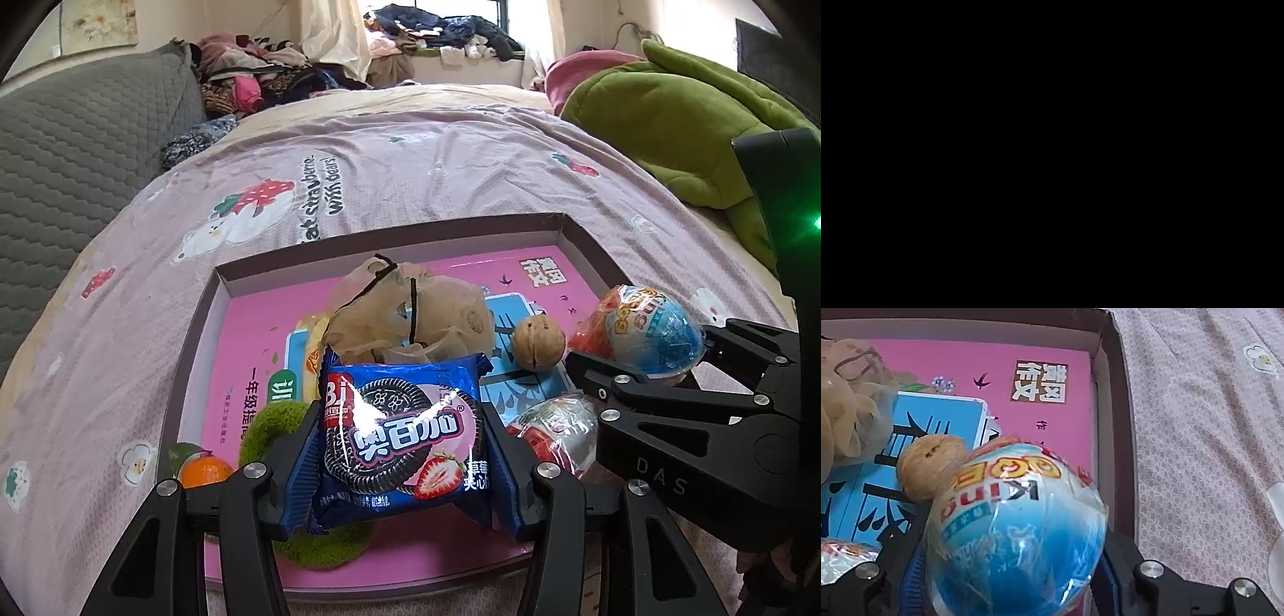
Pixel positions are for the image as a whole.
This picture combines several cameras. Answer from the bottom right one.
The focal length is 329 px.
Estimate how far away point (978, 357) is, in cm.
20.2
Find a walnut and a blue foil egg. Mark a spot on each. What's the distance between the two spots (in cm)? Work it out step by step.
Walnut: pixel (928, 469), depth ≈ 13.0 cm
Blue foil egg: pixel (1019, 535), depth ≈ 6.8 cm
Gap in the image plane ≈ 3.6 cm
Depth gap = 13.0 - 6.8 = 6.2 cm
Distance = √(gap in the image plane² + depth gap²) = √(3.6² + 6.2²) = 7.2 cm
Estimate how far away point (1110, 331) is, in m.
0.181
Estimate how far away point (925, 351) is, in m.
0.207
